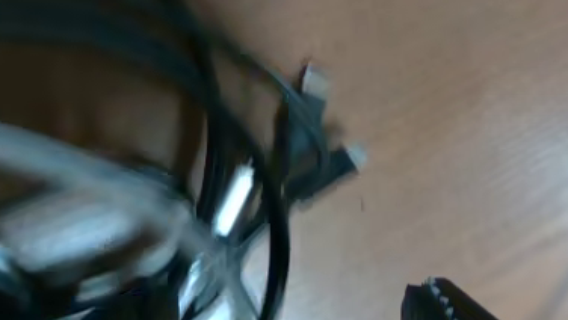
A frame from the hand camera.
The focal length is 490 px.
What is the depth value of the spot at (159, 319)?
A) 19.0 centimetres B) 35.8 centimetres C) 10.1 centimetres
C
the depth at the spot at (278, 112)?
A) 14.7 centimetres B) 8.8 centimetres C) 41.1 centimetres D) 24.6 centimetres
A
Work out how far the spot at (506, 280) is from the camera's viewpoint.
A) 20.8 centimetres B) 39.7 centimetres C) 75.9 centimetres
A
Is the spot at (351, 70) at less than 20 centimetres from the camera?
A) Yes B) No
A
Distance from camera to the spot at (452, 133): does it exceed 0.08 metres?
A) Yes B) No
A
